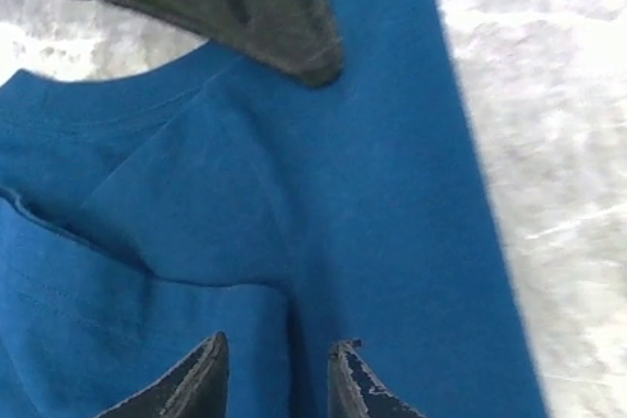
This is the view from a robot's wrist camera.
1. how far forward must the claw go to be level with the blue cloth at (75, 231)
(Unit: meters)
I'd say 0.082 meters.
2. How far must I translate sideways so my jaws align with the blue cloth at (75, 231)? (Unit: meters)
My estimate is 0.084 meters to the left.
